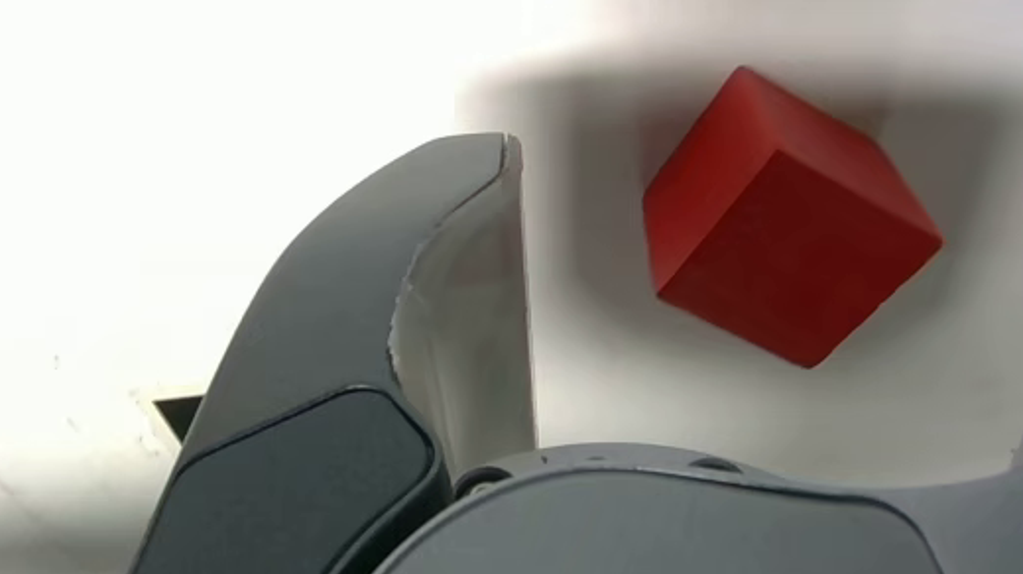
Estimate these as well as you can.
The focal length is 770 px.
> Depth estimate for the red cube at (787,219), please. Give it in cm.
Around 14.5 cm
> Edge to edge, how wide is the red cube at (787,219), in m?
Around 0.055 m
